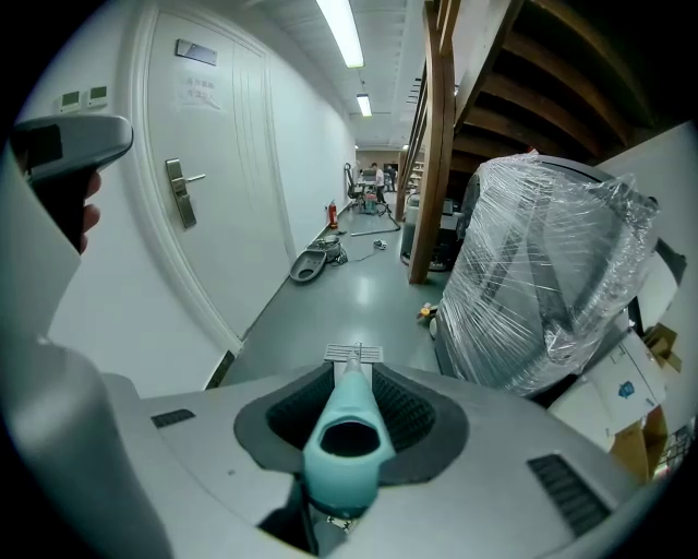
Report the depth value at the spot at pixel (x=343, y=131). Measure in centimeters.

Approx. 345.9 cm.

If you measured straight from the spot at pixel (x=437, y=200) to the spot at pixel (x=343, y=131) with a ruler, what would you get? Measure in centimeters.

Approx. 399.3 cm.

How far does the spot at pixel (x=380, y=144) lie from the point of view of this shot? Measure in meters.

Approx. 3.860 m.

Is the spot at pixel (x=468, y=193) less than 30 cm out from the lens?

No.

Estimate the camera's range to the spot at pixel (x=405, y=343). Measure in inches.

Approx. 46.3 in.

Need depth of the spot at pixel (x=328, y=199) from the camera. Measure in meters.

Approx. 3.191 m.

